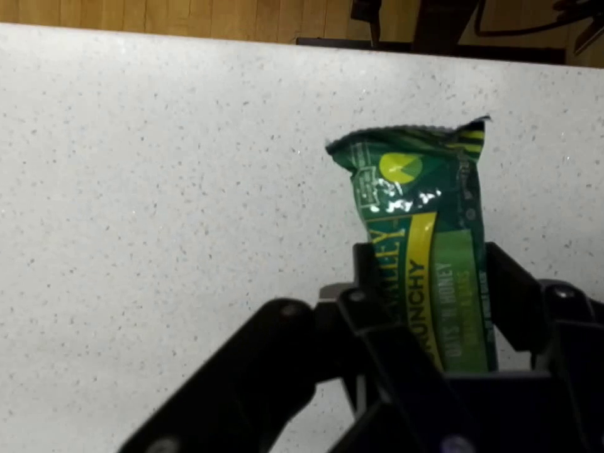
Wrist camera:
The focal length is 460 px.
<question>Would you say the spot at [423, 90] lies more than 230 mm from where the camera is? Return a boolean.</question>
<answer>true</answer>
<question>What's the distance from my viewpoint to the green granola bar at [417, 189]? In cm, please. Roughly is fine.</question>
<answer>about 15 cm</answer>
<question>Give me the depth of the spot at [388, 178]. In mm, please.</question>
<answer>about 151 mm</answer>
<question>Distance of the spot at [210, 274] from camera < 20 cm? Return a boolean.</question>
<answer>false</answer>
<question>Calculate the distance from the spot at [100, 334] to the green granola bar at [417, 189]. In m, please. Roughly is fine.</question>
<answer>about 0.29 m</answer>
